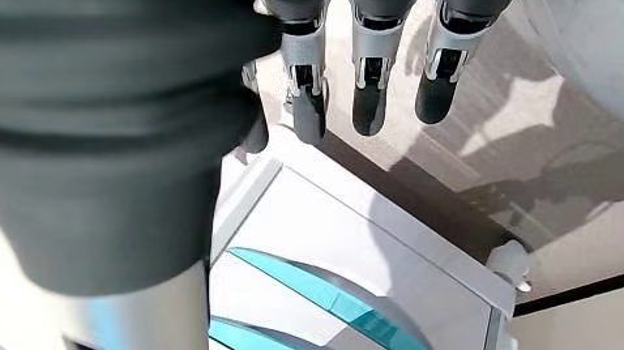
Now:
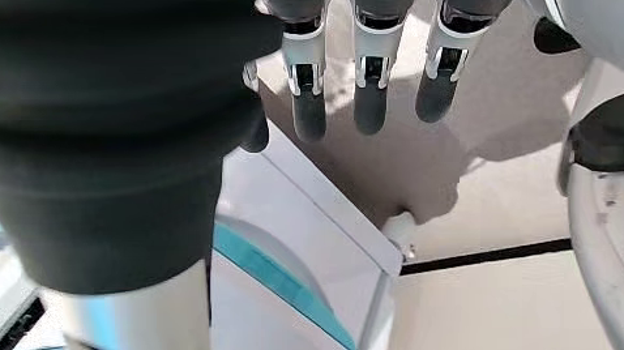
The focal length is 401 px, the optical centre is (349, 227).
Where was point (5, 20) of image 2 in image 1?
on the gripper
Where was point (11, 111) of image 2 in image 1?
on the gripper
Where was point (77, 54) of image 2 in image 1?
on the gripper
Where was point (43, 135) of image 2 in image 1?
on the gripper
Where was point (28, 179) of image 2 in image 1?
on the gripper
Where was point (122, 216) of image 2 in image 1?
on the gripper
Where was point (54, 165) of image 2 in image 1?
on the gripper
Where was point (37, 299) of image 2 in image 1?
out of view
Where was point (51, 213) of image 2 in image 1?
on the gripper
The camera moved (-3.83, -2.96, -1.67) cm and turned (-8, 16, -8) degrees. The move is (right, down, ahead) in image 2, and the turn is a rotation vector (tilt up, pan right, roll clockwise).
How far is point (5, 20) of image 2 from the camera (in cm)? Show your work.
Match in image 1: it moves with the camera, so can't triangulate
Estimated depth ≈ 4.0 cm
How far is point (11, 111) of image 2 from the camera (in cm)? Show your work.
Match in image 1: it moves with the camera, so can't triangulate
Estimated depth ≈ 4.5 cm
